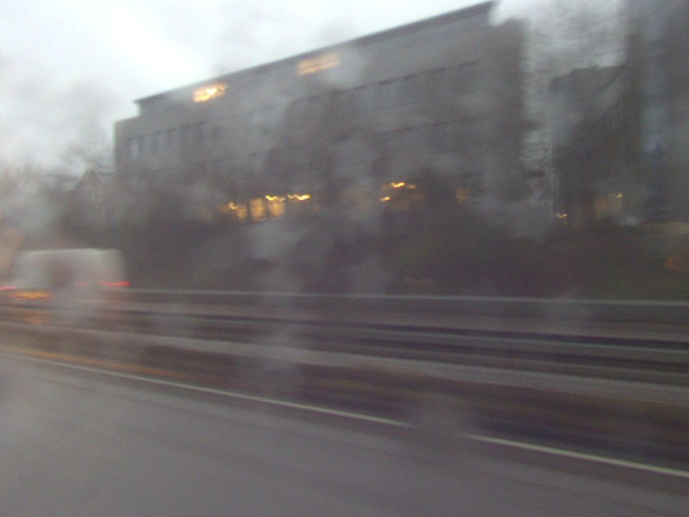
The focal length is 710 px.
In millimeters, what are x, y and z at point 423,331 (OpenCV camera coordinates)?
(1007, 908, 9166)

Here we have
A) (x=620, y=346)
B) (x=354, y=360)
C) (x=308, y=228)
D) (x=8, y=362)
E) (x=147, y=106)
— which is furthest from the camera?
(x=308, y=228)

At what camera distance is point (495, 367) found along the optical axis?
7605 mm

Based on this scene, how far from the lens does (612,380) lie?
6.85 metres

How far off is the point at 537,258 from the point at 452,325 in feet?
75.9

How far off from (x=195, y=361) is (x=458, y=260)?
18.8 metres

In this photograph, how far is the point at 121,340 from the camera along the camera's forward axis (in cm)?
1465

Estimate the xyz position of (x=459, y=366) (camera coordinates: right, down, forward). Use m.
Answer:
(1.28, 1.17, 7.98)

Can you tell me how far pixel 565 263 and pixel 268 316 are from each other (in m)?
21.6

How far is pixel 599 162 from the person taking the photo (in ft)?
97.5

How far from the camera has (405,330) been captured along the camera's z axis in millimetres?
9169

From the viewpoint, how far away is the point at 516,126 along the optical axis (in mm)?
26214

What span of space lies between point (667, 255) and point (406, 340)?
19440 millimetres

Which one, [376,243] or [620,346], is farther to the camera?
[376,243]

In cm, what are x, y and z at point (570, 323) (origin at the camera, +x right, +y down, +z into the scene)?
(233, 65, 742)

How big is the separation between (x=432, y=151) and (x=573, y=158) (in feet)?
24.9

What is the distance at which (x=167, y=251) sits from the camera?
143ft

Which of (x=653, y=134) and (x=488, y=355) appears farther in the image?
(x=653, y=134)

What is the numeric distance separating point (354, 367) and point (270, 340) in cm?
127

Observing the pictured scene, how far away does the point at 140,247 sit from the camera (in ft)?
155

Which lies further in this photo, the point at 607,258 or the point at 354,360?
the point at 607,258

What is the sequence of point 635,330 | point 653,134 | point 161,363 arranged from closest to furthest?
point 635,330 → point 161,363 → point 653,134

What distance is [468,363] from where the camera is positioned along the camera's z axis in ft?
25.7
